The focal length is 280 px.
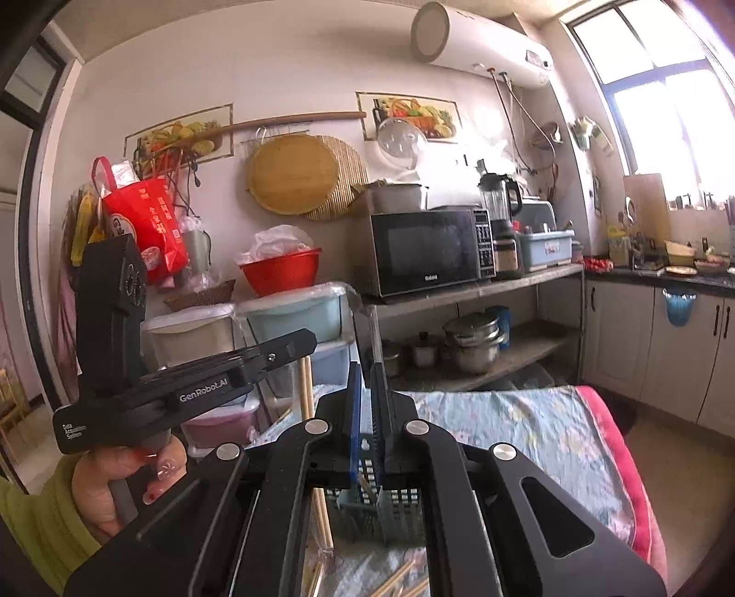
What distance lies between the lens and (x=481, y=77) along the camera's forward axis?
1255mm

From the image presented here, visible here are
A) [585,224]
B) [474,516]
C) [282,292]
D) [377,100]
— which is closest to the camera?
[474,516]

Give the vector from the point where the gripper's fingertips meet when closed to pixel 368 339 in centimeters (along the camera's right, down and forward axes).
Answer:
(1.1, 10.2, 90.5)

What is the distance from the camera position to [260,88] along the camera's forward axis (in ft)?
3.224

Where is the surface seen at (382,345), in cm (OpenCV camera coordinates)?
(7.8, 18.7, 120.4)

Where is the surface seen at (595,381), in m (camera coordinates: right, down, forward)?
(1.275, 0.440, 1.128)

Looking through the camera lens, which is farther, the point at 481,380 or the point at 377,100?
the point at 377,100

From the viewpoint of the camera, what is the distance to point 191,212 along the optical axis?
990 millimetres

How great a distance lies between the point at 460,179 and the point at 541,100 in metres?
0.964

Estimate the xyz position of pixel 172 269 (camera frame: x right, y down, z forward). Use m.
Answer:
(-0.712, -0.119, 0.865)

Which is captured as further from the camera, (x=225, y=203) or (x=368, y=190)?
(x=225, y=203)

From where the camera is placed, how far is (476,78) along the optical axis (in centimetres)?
125.4

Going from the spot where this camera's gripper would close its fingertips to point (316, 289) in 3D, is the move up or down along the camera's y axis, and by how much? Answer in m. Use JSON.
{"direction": "up", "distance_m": 0.074}

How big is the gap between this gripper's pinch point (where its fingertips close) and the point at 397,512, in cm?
26.0

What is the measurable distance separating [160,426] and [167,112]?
4.967ft

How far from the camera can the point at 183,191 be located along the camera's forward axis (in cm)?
96.4

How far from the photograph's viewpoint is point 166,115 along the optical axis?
0.874m

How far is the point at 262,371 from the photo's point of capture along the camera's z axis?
153 millimetres

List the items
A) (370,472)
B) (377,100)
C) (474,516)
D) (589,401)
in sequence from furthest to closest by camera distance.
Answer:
(377,100) → (589,401) → (370,472) → (474,516)

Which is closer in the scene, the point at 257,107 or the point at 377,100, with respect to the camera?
the point at 257,107

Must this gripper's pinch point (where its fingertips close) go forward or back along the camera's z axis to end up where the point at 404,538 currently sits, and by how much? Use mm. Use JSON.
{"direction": "forward", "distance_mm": 150}

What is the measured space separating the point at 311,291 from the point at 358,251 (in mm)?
285

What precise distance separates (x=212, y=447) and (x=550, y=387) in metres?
1.442

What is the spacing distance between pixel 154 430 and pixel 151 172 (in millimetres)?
1344

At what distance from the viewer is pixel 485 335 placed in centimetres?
98.9

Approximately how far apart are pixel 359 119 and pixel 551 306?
146.6 cm

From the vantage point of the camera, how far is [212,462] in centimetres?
6.0
